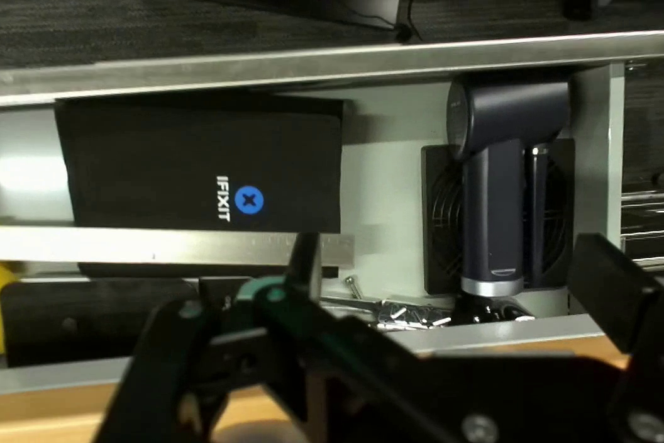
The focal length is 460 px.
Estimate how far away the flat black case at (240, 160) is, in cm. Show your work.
Physical span ≈ 19.4 cm
Edge pixels: (64, 157), (339, 163)
Apparent span = sqrt((339 - 64)^2 + (163 - 157)^2) = 275 px
Depth = focal length * physical span / apparent span = 460 * 19.4 / 275 = 32.5 cm
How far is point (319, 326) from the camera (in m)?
0.095
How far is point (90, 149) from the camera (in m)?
0.326
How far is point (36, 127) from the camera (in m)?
0.355
